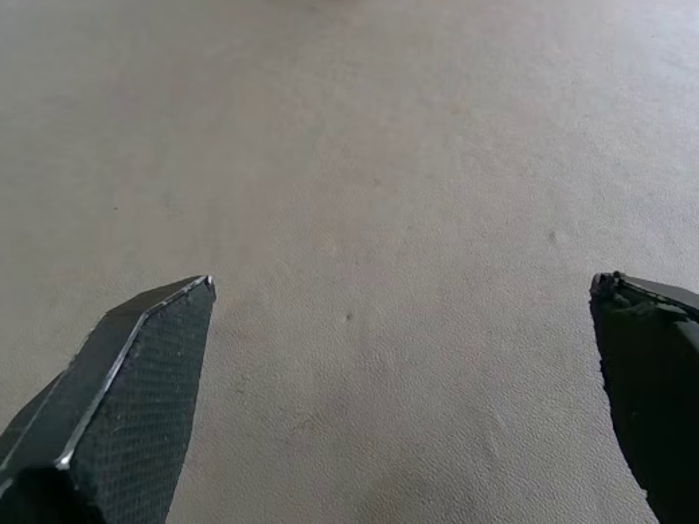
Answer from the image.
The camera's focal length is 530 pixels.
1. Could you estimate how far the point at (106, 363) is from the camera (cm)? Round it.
The camera is 7 centimeters from the point at (106, 363).
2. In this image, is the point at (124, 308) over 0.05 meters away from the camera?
yes
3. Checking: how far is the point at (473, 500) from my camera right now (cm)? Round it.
It's about 10 centimeters away.
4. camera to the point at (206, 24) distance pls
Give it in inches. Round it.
Estimated at 8 inches.
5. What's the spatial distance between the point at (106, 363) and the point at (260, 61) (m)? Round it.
Estimated: 0.15 meters.
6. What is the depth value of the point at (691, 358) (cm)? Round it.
7 centimeters.
